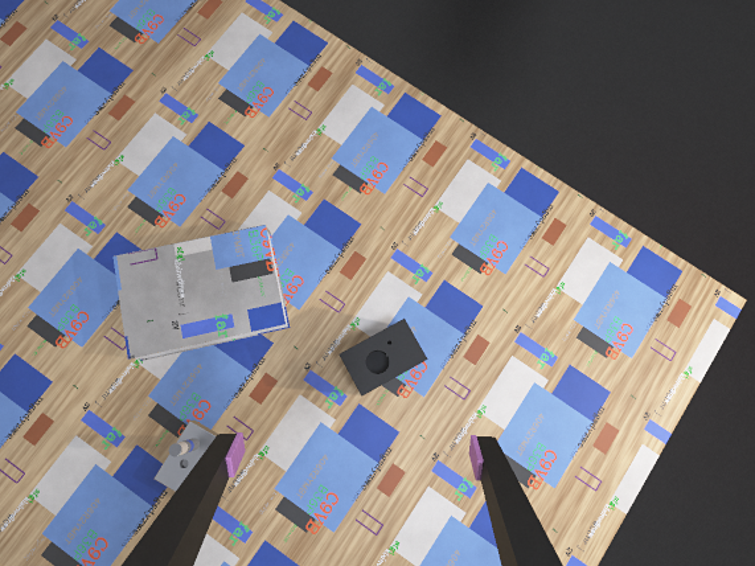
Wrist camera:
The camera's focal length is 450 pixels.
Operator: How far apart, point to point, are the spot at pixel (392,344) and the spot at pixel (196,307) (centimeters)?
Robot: Approximately 21.9 cm
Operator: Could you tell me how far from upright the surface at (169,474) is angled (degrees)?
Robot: Approximately 90°
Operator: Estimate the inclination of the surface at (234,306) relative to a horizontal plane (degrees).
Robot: Approximately 0°
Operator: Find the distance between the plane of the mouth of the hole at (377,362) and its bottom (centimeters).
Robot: Approximately 1.6 cm
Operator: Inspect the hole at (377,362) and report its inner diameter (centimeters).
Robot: Approximately 2.4 cm
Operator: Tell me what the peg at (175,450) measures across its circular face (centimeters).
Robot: Approximately 1.3 cm
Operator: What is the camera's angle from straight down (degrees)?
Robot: Approximately 14°
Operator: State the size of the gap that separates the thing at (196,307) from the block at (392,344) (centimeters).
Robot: Approximately 7.0 cm
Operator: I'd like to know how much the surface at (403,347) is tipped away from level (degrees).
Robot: Approximately 0°
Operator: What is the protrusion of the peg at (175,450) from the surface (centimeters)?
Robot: Approximately 4.6 cm
